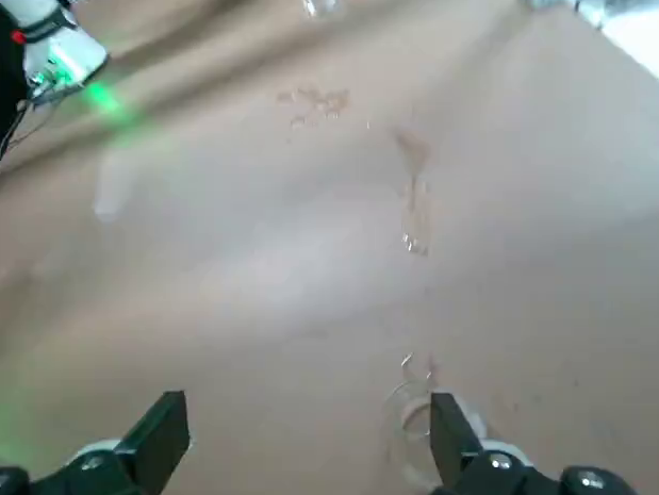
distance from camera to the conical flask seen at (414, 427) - 37.9 cm
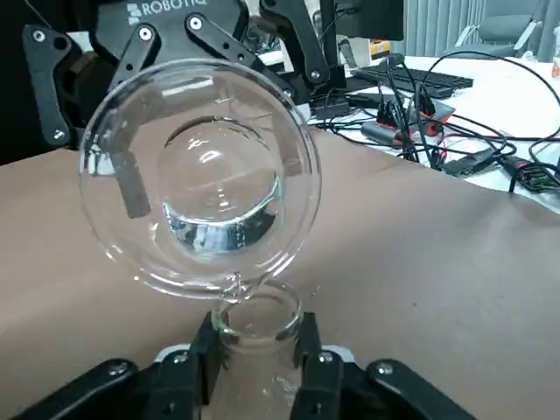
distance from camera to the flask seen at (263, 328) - 14.9 cm
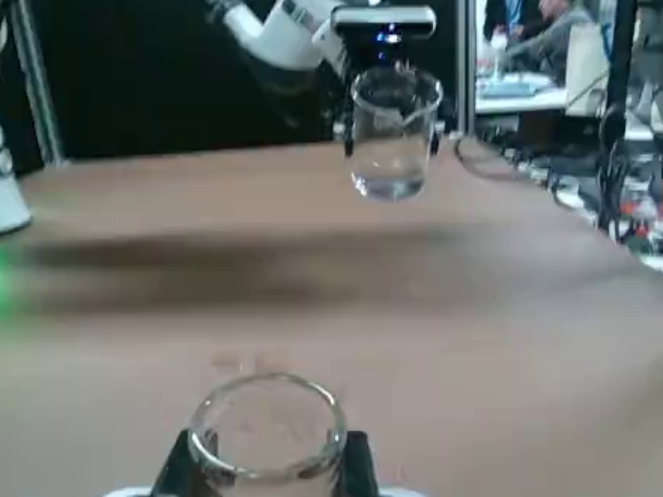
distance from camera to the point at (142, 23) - 152.8 cm
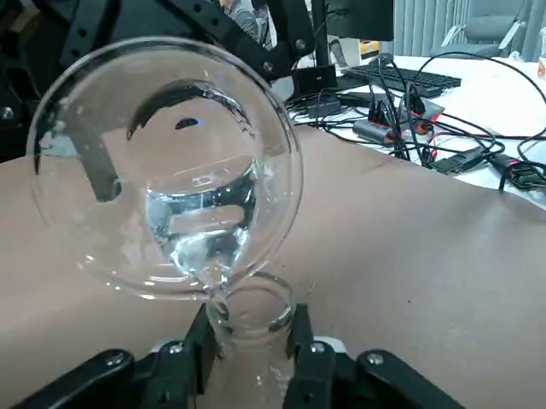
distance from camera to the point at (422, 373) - 25.6 cm
